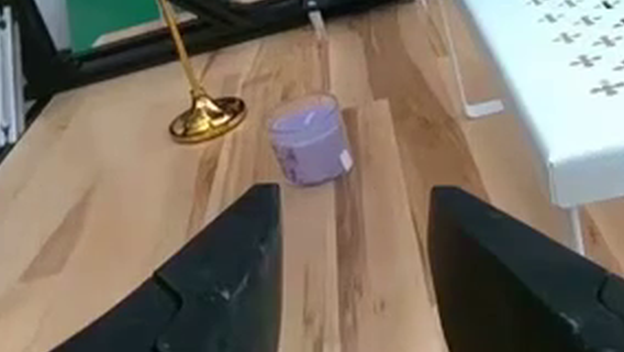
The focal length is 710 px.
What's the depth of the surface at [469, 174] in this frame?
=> 43.0cm.
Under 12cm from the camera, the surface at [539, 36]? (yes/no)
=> No.
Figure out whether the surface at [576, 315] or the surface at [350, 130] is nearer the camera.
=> The surface at [576, 315].
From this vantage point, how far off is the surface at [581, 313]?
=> 6.9cm.
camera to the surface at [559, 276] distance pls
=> 7.6cm.
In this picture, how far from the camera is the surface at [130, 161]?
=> 58.9cm.
